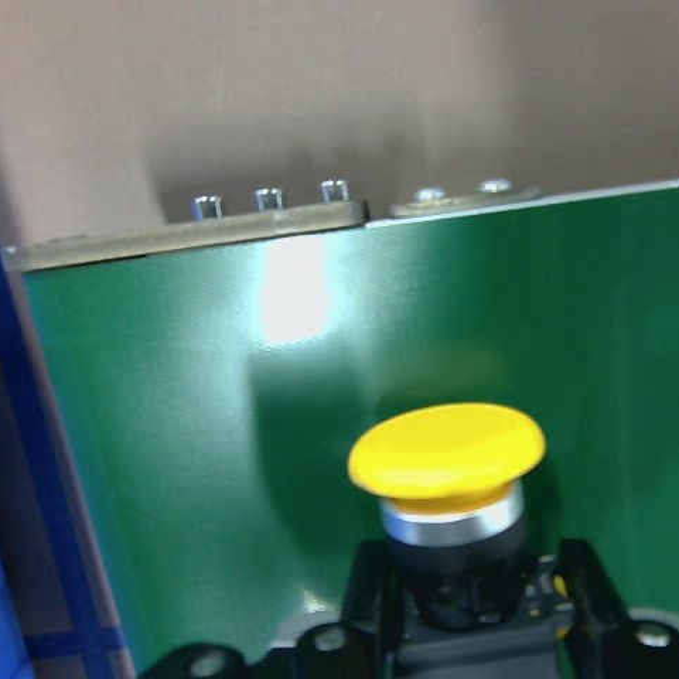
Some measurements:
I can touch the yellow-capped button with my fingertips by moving one centimetre left, four centimetres up and two centimetres back.
